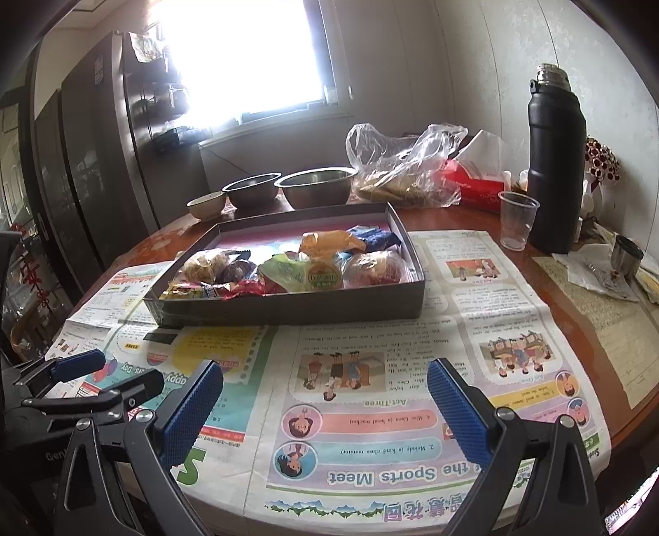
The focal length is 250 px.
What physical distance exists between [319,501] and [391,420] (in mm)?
71

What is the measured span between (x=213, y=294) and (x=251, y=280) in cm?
5.4

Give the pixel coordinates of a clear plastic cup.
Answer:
(517,225)

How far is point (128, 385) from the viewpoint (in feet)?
0.347

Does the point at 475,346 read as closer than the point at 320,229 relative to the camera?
Yes

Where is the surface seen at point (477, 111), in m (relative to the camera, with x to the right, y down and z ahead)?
(0.754, -0.887, 0.867)

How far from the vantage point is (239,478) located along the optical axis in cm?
12.1

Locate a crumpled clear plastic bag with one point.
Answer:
[407,165]

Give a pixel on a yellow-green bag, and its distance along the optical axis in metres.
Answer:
(301, 273), 0.231 metres

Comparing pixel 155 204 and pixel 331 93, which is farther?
pixel 331 93

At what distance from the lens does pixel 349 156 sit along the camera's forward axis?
44.4 centimetres

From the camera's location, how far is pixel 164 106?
0.729 meters

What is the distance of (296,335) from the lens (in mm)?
226

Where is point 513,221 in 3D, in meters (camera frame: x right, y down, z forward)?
(0.262, -0.094, 0.276)

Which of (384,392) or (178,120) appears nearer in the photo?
(384,392)

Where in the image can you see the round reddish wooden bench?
(576, 326)

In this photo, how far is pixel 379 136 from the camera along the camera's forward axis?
424mm

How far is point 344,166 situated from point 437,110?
26.94 inches

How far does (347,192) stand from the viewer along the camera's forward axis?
0.471 meters

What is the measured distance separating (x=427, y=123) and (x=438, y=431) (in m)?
1.556

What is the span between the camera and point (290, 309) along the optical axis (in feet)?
0.726

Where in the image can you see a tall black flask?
(556, 161)
